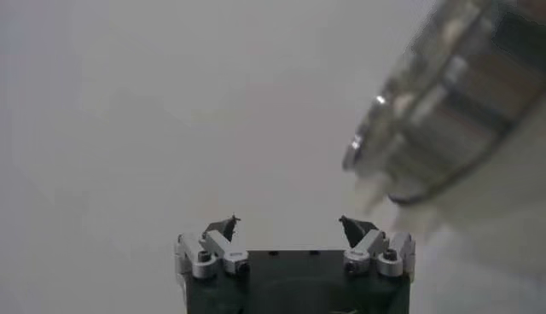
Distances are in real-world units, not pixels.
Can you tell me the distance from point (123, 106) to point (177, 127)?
12.0 centimetres

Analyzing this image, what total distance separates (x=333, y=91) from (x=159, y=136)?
373 mm

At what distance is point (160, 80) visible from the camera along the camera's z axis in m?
0.578

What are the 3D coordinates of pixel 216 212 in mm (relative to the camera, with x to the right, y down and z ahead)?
(-116, 102, 574)

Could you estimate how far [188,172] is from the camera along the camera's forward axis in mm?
579

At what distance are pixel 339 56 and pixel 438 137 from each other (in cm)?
41.5

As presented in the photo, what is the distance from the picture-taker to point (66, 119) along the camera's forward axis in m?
0.550

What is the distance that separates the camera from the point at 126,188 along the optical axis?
1.848 feet

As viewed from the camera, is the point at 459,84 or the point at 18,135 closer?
the point at 459,84

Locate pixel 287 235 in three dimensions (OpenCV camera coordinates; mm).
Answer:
(29, 152, 578)

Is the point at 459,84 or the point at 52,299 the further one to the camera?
the point at 52,299

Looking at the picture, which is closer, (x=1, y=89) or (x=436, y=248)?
(x=436, y=248)

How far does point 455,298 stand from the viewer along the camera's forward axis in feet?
1.169

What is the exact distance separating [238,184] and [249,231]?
0.098 meters

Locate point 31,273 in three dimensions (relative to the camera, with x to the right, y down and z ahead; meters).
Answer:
(-0.461, 0.213, 0.534)

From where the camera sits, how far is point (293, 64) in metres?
0.581

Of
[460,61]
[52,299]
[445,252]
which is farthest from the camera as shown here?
[52,299]

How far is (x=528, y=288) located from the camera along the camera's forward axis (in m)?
0.281

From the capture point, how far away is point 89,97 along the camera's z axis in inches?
21.93

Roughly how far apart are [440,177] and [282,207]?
37.3 centimetres

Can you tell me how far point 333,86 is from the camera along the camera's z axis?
1.906ft

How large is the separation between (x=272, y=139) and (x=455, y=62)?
0.404 metres

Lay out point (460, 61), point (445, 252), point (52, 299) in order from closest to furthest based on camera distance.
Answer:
point (460, 61), point (445, 252), point (52, 299)
